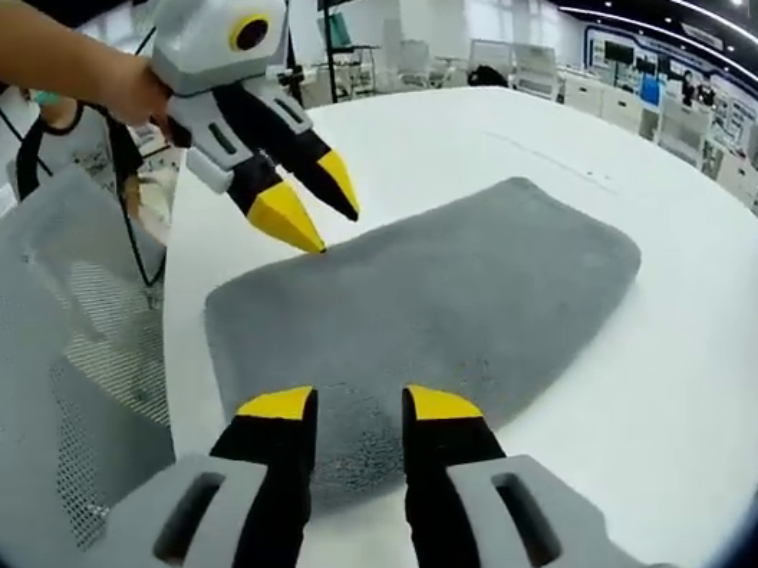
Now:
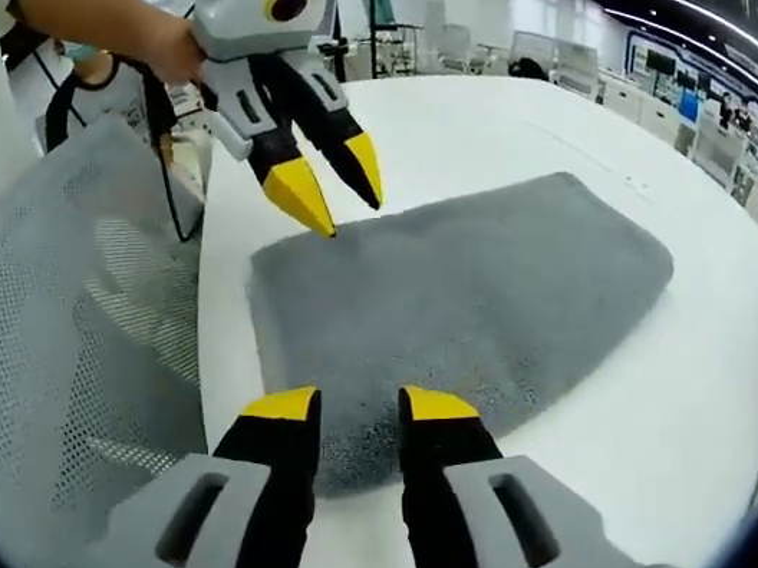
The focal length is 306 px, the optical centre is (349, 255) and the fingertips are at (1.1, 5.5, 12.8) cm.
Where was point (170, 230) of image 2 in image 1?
[135, 275]
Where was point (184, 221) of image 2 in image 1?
[148, 265]
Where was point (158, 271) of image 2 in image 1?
[125, 316]
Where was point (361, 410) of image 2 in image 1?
[351, 420]
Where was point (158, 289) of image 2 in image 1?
[126, 332]
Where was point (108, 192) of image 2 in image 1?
[79, 238]
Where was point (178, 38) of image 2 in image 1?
[137, 77]
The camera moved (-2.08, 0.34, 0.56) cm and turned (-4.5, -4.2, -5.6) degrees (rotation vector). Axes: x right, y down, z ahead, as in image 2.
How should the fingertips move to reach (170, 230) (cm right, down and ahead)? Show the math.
Match in image 1: (135, 275)
Lens distortion: too large to triangulate
Depth by eye ≈ 25.6 cm
Right of the camera ≈ -17.2 cm
Down from the camera ≈ -2.4 cm
Offset = (right, down, depth) − fingertips = (-17.2, -2.4, 25.6) − (1.1, 5.5, 12.8) = (-18.3, -7.9, 12.8) cm
Between the fingers? no
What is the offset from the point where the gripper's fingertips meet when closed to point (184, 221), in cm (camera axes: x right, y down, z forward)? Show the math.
Match in image 1: (148, 265)
Lens distortion: too large to triangulate
Depth by eye ≈ 28.4 cm
Right of the camera ≈ -17.2 cm
Down from the camera ≈ -3.5 cm
Offset = (right, down, depth) − fingertips = (-17.2, -3.5, 28.4) − (1.1, 5.5, 12.8) = (-18.3, -9.0, 15.6) cm
Between the fingers? no
